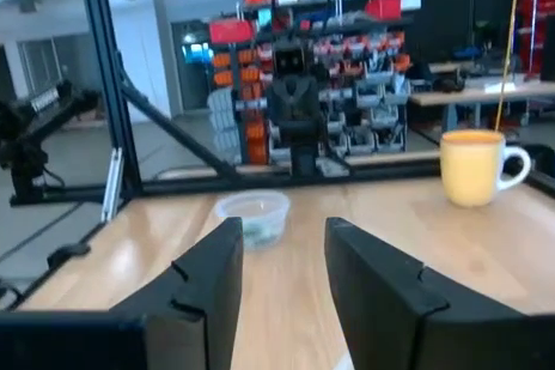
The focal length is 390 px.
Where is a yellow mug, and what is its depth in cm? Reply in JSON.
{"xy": [475, 152], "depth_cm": 54.2}
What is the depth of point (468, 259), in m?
0.448
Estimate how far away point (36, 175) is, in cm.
81.8
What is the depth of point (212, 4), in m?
5.113
